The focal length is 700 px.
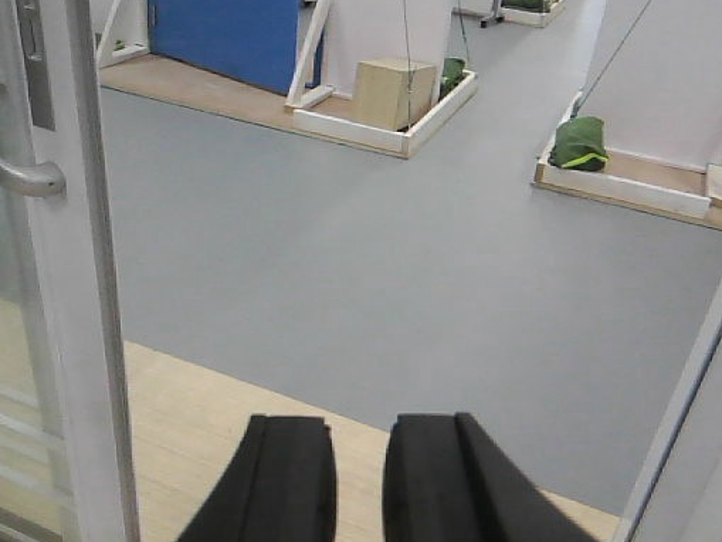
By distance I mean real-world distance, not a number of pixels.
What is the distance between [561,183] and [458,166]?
1.347 feet

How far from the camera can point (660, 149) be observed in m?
3.064

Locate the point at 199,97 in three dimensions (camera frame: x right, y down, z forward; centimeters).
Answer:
(-75.1, -80.9, 329.2)

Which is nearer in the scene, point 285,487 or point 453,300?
point 285,487

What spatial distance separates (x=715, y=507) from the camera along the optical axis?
0.557 metres

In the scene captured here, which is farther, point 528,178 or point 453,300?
point 528,178

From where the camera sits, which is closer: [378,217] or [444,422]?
[444,422]

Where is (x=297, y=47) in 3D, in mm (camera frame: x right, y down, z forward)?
(-295, -1036, 3279)

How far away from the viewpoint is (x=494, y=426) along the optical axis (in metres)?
1.566

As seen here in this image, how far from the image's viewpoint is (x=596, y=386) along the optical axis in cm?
171.3

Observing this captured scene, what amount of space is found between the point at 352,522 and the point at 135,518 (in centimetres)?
46.4

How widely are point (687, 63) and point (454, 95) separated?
1.030m

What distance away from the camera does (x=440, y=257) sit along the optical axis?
7.198 ft

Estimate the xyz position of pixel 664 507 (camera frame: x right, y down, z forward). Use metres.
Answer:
(0.244, 0.190, 0.567)

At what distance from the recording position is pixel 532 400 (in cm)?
164.4

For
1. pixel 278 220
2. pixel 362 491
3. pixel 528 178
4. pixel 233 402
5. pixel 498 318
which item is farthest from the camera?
pixel 528 178

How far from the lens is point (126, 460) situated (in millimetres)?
857

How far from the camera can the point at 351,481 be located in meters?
1.346

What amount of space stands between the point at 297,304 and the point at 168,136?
51.82 inches

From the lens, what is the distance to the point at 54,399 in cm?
85.4

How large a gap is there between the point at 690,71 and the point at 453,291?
5.326 feet

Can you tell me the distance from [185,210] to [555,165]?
4.630 ft

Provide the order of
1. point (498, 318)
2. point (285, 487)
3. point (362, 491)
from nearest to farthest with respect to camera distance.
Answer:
point (285, 487), point (362, 491), point (498, 318)
